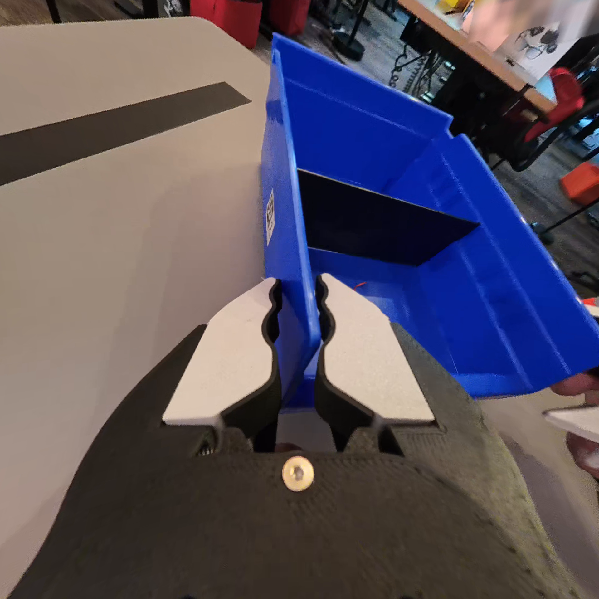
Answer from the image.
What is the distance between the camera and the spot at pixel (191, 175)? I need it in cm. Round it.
About 25 centimetres from the camera.
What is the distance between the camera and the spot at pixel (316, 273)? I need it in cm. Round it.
About 24 centimetres from the camera.
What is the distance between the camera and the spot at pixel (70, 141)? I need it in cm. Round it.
About 22 centimetres from the camera.
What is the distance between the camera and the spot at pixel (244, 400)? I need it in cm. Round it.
About 7 centimetres from the camera.
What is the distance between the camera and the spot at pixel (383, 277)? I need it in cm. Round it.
About 27 centimetres from the camera.
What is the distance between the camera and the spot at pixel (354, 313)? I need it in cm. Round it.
About 10 centimetres from the camera.
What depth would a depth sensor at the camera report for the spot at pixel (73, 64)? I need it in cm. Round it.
Its depth is about 27 centimetres.
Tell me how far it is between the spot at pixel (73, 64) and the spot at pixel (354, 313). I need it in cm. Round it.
That's roughly 41 centimetres.
